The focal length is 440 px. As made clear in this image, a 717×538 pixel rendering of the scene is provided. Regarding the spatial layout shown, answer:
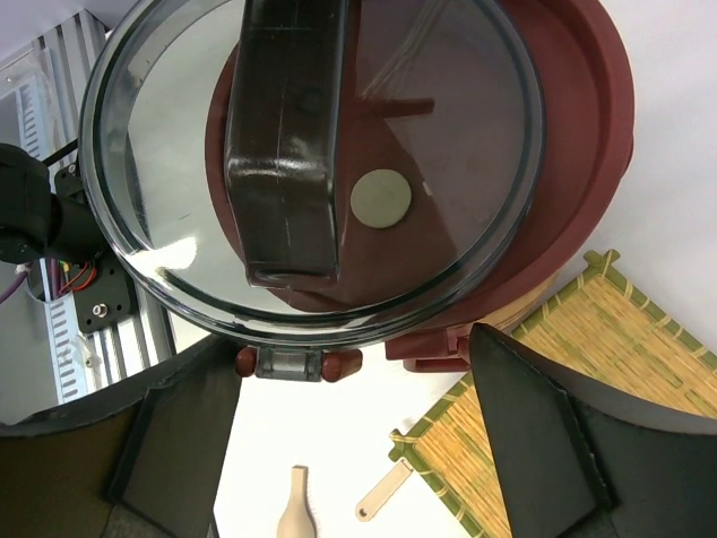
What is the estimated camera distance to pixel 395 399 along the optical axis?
1.185 feet

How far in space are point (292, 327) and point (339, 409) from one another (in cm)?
26.5

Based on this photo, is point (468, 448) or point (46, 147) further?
point (46, 147)

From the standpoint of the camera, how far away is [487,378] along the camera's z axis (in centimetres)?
13.0

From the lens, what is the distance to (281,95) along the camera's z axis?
9.0 centimetres

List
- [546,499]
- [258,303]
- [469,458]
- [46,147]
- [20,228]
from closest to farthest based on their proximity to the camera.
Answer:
[546,499], [258,303], [469,458], [20,228], [46,147]

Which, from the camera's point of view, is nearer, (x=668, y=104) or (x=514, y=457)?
(x=514, y=457)

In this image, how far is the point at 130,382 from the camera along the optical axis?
9.5 centimetres

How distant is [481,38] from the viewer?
6.06 inches

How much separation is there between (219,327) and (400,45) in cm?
11.6

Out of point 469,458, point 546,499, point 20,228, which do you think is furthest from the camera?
point 20,228

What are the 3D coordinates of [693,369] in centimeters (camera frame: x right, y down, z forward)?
(23.2, 6.9, 30.0)

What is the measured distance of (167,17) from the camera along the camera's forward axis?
0.151 meters

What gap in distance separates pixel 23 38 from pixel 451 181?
68.7 centimetres

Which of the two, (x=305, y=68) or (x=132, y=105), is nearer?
(x=305, y=68)

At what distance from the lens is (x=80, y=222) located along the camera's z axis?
43.5 cm

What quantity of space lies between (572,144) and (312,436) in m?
0.317

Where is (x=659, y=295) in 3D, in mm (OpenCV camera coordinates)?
(222, 20, 321)

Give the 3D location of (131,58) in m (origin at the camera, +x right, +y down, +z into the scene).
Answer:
(-0.077, -0.071, 0.149)

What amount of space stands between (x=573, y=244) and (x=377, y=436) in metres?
0.276

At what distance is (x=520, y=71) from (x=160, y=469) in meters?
0.151

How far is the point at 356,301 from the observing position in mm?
146

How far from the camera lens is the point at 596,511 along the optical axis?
0.071 metres
